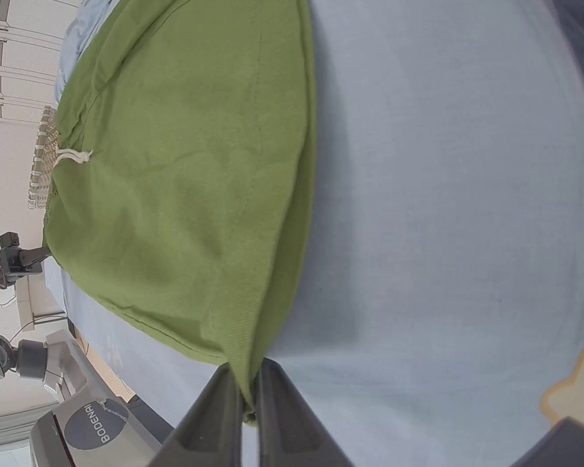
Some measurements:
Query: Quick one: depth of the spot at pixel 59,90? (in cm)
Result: ~59.9 centimeters.
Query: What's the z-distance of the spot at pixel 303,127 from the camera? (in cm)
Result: ~7.9 centimeters.
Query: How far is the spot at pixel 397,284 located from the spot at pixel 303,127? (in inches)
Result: ~2.4 inches.
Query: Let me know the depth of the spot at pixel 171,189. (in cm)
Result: ~11.5 centimeters.
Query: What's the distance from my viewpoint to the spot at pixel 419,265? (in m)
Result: ~0.065 meters.
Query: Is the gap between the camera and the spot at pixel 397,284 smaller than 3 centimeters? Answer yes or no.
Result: No.
